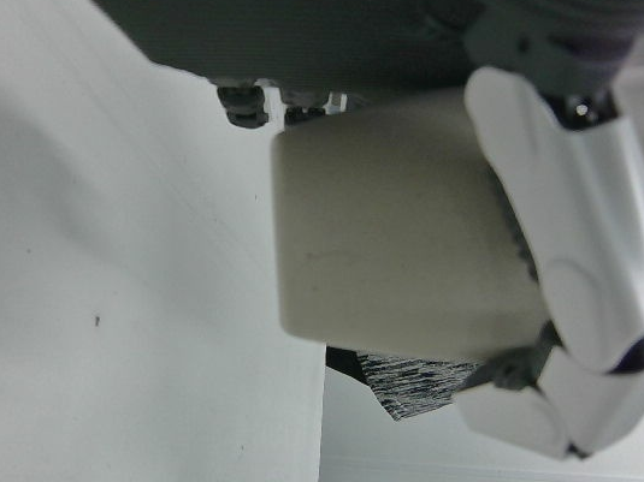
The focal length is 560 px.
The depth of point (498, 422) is 4.5 in.
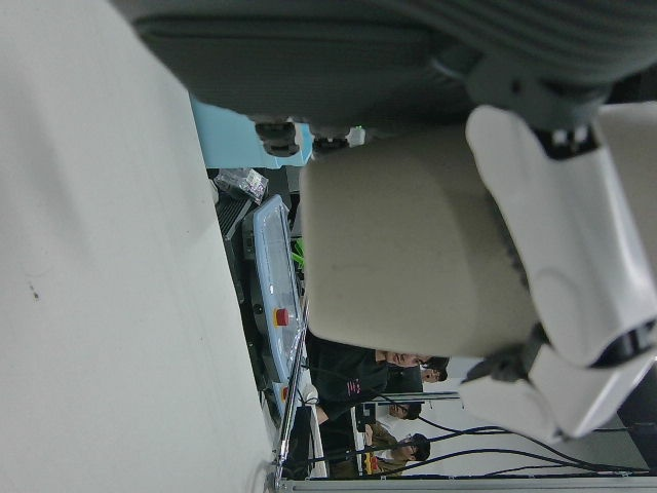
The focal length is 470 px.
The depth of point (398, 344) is 4.7 in.
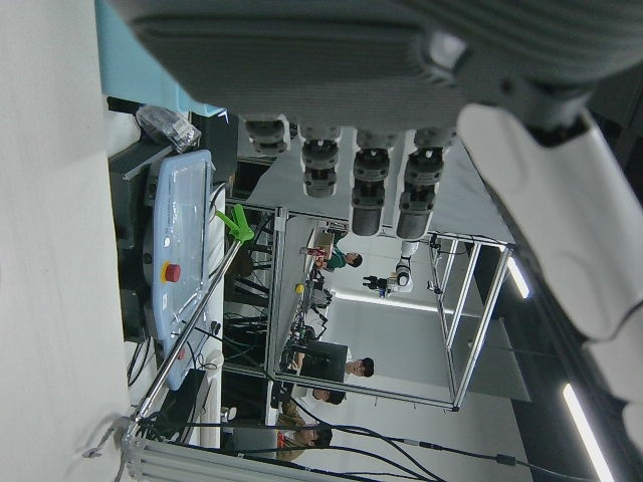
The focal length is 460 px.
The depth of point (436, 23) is 2.7 in.
